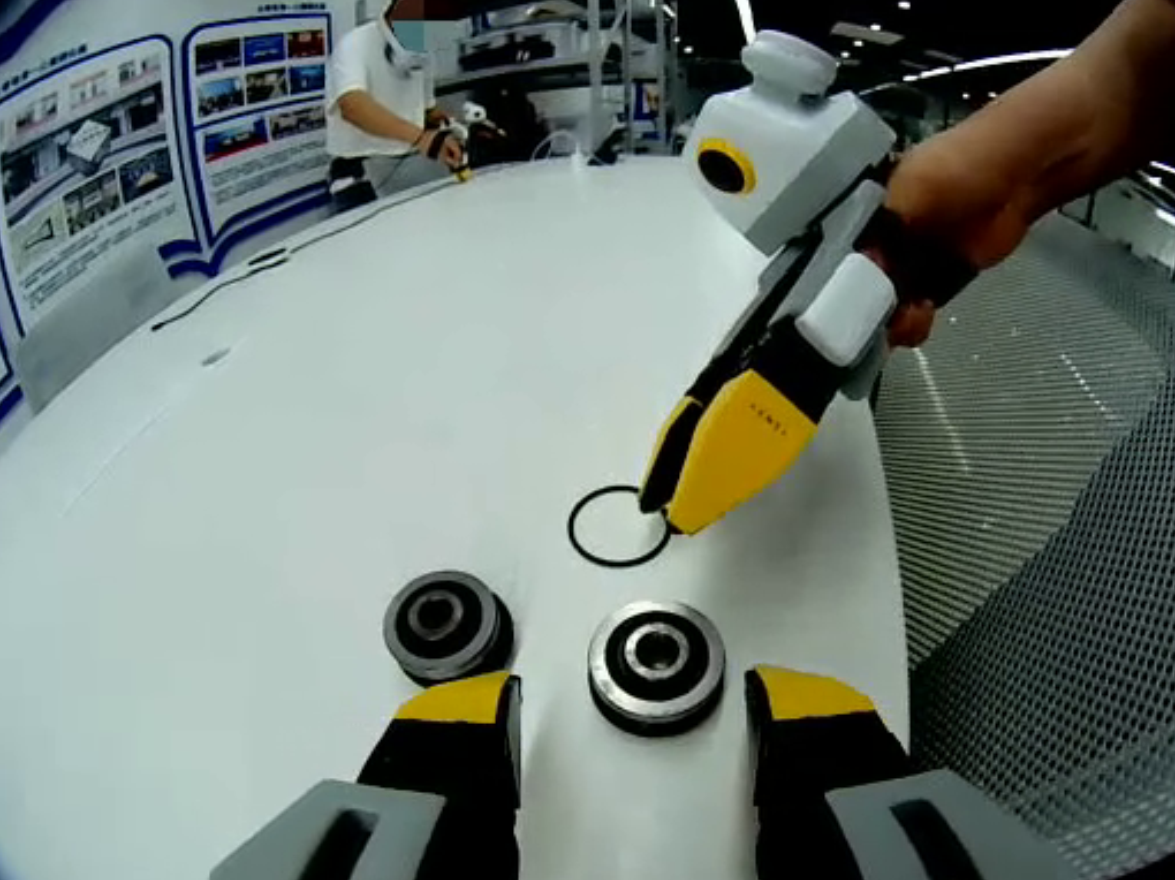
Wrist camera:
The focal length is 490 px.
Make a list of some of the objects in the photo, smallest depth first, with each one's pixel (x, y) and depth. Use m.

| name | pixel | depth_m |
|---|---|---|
| metal ball bearing | [655, 669] | 0.134 |
| metal ball bearing | [443, 627] | 0.143 |
| white storage bin | [565, 38] | 1.797 |
| metal storage shelf | [574, 70] | 2.008 |
| white storage bin | [646, 63] | 2.604 |

